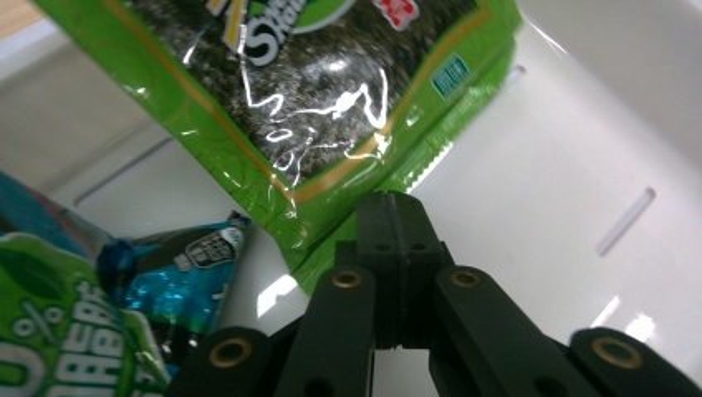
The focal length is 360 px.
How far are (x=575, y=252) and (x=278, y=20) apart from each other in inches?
4.56

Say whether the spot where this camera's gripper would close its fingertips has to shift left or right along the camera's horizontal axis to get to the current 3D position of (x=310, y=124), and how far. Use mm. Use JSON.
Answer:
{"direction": "left", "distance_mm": 20}

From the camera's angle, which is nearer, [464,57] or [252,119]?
[252,119]

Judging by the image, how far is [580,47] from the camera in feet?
0.430

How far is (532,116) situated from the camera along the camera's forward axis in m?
0.132

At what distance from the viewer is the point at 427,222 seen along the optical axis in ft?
0.272

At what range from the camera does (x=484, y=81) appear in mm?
120

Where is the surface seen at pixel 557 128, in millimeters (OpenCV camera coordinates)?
(76, -26, 132)

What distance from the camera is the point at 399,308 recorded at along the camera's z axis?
0.252 feet

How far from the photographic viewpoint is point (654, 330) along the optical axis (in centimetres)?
11.5

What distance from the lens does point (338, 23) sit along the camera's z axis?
0.307ft

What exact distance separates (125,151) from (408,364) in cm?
10.9

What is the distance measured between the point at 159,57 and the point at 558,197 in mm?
127

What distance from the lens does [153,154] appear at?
116mm

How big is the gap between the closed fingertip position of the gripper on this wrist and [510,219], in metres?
0.045

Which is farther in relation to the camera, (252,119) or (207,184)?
(207,184)

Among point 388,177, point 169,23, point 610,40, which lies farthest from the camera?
point 610,40

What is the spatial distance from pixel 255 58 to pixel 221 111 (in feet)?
0.051

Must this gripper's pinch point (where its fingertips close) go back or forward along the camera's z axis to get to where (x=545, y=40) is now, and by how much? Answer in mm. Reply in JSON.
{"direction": "forward", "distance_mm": 25}

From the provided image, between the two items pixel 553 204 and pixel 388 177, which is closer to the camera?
pixel 388 177

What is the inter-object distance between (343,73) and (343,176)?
0.028 m

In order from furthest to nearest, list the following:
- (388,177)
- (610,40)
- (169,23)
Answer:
1. (610,40)
2. (388,177)
3. (169,23)

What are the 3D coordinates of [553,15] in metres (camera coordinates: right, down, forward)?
(0.075, -0.068, 0.132)

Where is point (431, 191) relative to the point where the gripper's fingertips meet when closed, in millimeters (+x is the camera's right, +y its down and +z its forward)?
(17, -10, 7)

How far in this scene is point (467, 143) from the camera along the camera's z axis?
12.7 cm

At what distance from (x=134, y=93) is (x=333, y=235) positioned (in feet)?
0.176

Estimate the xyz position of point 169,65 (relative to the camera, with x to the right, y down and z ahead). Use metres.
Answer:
(-0.039, -0.029, 0.077)
